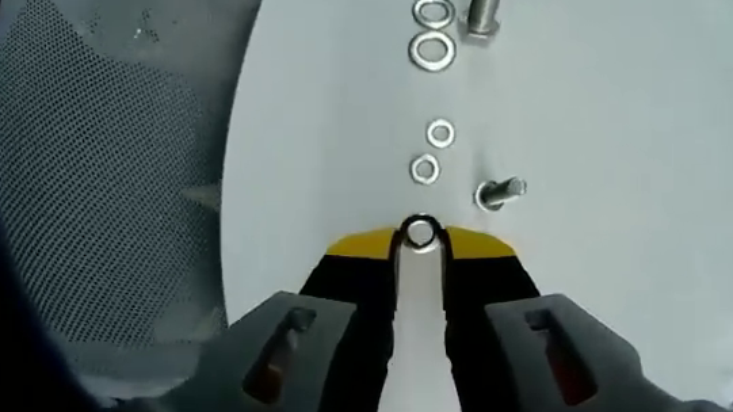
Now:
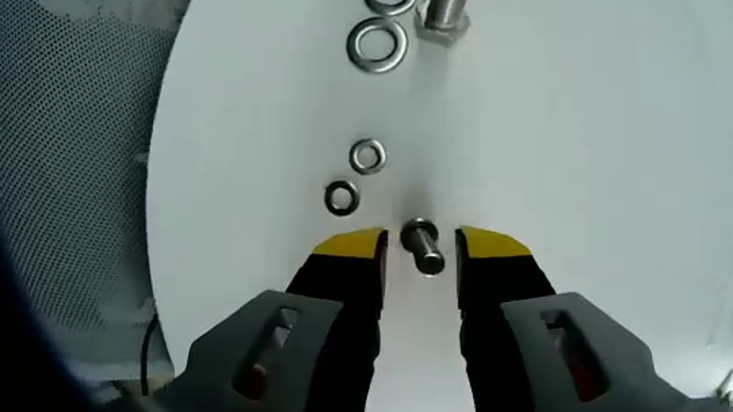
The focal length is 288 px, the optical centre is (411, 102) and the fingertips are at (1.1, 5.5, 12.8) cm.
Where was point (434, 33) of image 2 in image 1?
[474, 36]
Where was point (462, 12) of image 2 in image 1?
[494, 19]
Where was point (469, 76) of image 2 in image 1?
[509, 65]
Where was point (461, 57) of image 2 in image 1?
[500, 52]
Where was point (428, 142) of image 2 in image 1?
[485, 118]
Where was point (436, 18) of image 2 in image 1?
[475, 24]
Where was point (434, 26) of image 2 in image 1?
[474, 31]
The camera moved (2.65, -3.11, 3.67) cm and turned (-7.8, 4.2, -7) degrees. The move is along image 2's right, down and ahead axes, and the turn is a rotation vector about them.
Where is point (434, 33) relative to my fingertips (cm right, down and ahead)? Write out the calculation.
In image 1: (474, 36)
Lens distortion: too large to triangulate
Depth: about 16.5 cm
Right of the camera = (x - centre x) * depth / focal length = (434 - 411) * 16.5 / 288 = 1.3 cm
Down from the camera = (y - centre y) * depth / focal length = (33 - 102) * 16.5 / 288 = -4.0 cm
From the fingertips = (right, down, depth) - fingertips = (1.3, -4.0, 16.5) - (1.1, 5.5, 12.8) = (0.2, -9.5, 3.7) cm
Between the fingers? no
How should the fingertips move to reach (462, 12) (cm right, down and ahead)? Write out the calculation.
In image 1: (494, 19)
Lens distortion: too large to triangulate
Depth: about 15.9 cm
Right of the camera: about 3.0 cm
Down from the camera: about -5.2 cm
From the fingertips = (right, down, depth) - fingertips = (3.0, -5.2, 15.9) - (1.1, 5.5, 12.8) = (1.9, -10.7, 3.1) cm
Between the fingers? no
